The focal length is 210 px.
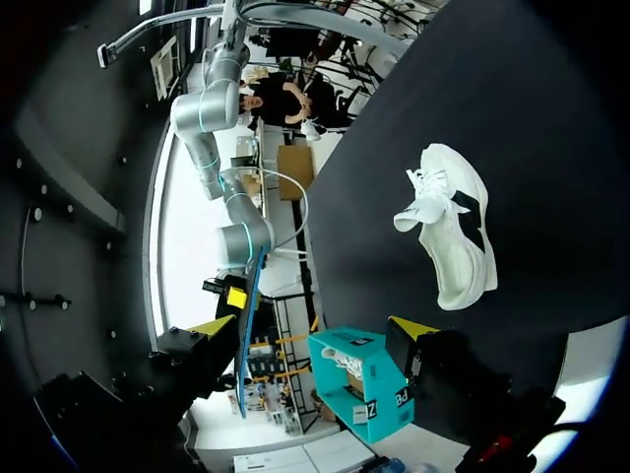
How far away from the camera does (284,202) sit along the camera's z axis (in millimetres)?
3675

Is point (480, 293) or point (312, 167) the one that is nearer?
point (480, 293)

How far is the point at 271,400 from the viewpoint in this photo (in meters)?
2.673

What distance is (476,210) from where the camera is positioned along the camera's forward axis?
0.250 metres

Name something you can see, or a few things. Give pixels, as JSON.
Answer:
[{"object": "teal shoebox", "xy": [358, 383]}]

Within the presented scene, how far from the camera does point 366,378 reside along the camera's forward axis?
0.380m

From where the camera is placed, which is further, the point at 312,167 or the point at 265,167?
the point at 265,167

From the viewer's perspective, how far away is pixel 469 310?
0.297 m

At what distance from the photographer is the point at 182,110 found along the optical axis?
36.5 centimetres

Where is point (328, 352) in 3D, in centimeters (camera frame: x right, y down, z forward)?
(5.5, 39.8, 67.4)

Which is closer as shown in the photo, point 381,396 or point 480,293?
point 480,293

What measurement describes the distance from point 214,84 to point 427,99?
53.3cm

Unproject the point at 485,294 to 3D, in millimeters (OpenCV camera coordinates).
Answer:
(305, 93, 265)

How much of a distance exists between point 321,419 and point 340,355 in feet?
10.921

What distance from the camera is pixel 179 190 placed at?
3063mm

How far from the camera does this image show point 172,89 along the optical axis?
2819 mm

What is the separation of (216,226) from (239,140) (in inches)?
73.02

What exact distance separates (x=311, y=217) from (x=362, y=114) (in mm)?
590
